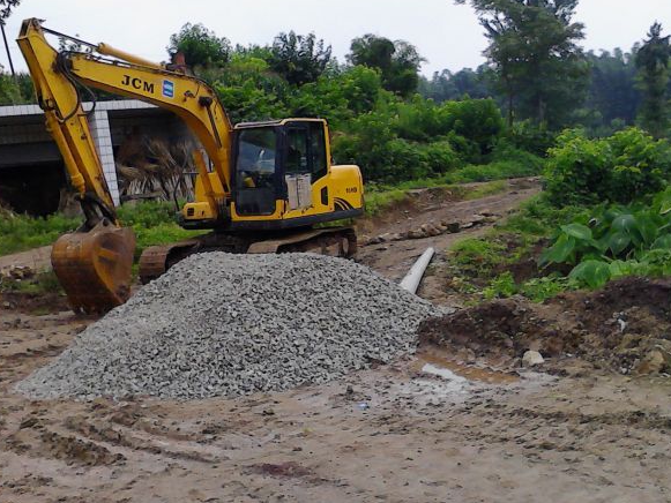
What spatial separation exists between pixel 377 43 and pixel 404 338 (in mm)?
30134

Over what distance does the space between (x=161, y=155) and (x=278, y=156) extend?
9802mm

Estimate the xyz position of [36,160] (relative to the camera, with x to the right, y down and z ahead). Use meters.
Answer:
(-6.99, -2.12, 19.71)

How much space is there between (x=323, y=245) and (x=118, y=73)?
4.02 metres

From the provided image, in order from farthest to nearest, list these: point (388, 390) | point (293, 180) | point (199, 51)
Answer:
point (199, 51), point (293, 180), point (388, 390)

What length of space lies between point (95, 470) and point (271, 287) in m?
3.19

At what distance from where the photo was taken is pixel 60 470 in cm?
529

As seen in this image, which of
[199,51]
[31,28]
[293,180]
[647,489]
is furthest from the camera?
[199,51]

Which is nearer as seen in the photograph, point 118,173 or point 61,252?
point 61,252

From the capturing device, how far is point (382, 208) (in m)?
20.2

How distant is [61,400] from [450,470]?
3.55 metres

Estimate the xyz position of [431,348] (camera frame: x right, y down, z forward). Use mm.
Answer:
(883, 898, 7599)

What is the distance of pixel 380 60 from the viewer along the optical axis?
1437 inches

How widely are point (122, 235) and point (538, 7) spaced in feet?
102

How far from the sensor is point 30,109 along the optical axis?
720 inches

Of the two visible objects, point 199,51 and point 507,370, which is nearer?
point 507,370

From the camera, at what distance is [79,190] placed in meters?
10.0

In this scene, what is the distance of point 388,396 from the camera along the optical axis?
21.2 ft

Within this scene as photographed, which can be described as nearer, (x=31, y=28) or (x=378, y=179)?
(x=31, y=28)

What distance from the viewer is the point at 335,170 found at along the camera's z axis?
12790 millimetres

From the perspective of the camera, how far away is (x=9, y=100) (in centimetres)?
2221

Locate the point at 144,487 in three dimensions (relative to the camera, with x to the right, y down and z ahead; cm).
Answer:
(-110, 137, 484)

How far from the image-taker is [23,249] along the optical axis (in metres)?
16.5
